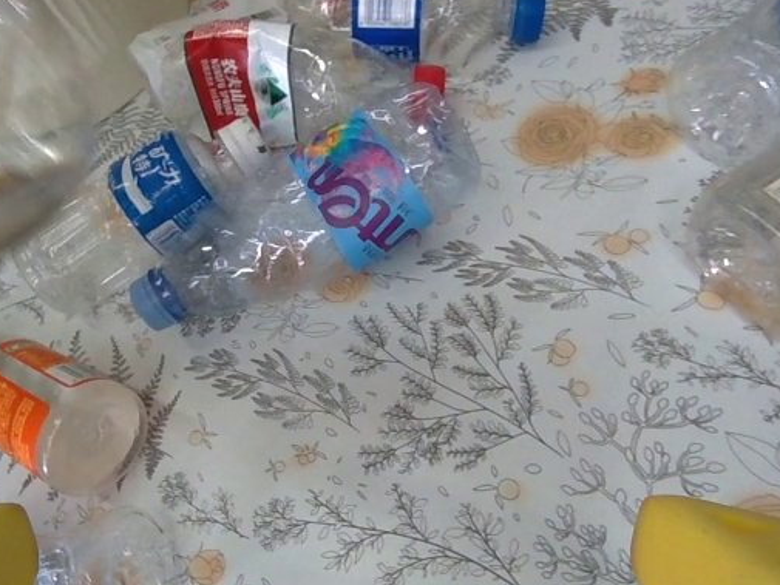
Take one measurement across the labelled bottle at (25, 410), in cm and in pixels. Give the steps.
Actual span ≈ 5.5 cm
Edges: (4, 452), (56, 352)
Apparent span = √((56 - 4)² + (452 - 352)²) = 113 px
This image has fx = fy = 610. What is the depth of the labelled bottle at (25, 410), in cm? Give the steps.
Depth = focal length × actual span / apparent span = 610 × 5.5 / 113 = 29.7 cm
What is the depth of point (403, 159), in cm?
29.5
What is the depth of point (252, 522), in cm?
28.8
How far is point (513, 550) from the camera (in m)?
0.25
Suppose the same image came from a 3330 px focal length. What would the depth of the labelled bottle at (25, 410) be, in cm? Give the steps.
Depth = focal length × actual span / apparent span = 3330 × 5.5 / 113 = 162.1 cm
